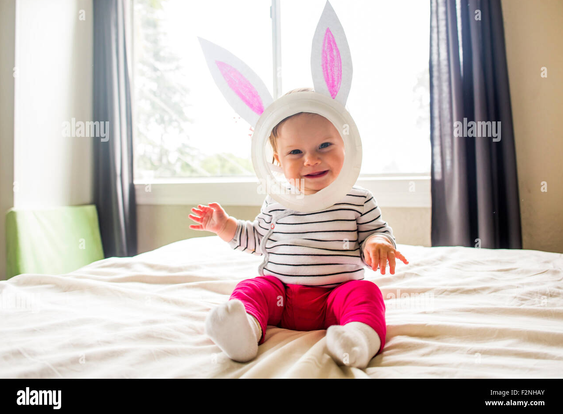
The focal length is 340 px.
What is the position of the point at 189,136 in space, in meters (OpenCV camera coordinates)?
(-0.67, -0.51, 2.49)

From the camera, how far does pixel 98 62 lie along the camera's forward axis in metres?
2.24

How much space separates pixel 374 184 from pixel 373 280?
0.89 metres

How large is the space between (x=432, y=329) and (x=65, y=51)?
7.95ft

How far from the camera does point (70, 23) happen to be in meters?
2.12

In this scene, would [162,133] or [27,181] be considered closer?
[27,181]

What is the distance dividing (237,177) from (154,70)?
1.04 m

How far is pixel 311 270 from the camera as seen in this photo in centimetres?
79

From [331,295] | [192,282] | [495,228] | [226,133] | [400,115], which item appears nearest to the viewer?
[331,295]

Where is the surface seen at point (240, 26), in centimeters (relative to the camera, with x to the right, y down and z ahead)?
(-28, -121, 231)

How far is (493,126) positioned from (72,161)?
234 cm

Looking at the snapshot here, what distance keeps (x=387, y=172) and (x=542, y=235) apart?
802 millimetres

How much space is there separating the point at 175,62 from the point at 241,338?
2413mm

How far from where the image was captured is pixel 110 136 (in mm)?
2219

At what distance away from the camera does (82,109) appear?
86.0 inches

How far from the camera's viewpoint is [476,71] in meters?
1.57

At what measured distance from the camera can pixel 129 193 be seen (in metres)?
2.32

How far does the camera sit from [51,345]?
1.92 ft

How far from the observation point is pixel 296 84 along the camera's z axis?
2205mm

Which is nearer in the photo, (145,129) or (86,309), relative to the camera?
(86,309)

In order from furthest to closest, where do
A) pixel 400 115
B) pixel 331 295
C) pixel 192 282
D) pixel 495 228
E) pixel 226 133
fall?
pixel 226 133 > pixel 400 115 > pixel 495 228 > pixel 192 282 > pixel 331 295

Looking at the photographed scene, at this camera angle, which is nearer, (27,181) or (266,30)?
(27,181)

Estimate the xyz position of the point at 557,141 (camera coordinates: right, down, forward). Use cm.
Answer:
(126, -30, 158)
